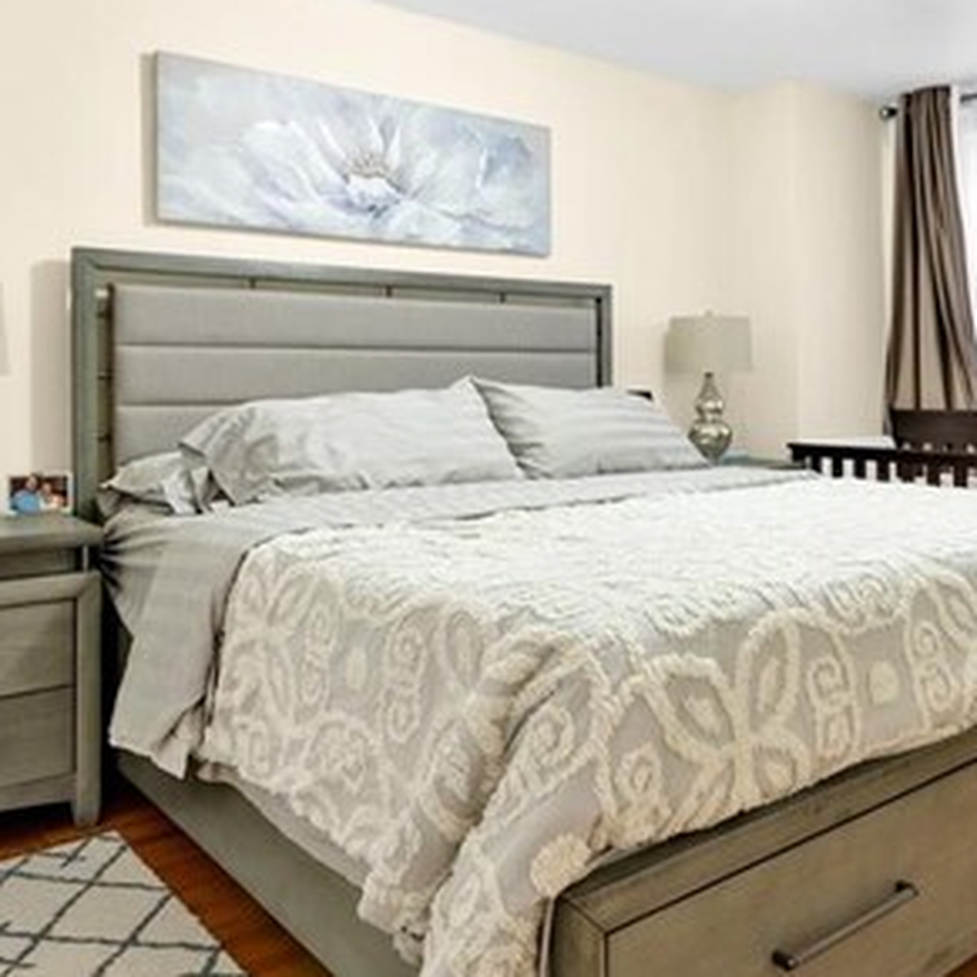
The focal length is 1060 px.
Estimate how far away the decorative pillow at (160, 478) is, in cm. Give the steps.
Opposite edges: (101, 489), (212, 479)
Actual span ~ 29.7 cm
Span in pixels = sqrt((212 - 101)**2 + (489 - 479)**2) = 111 px
Depth = focal length * actual span / span in pixels = 1060 * 29.7 / 111 = 283.6 cm
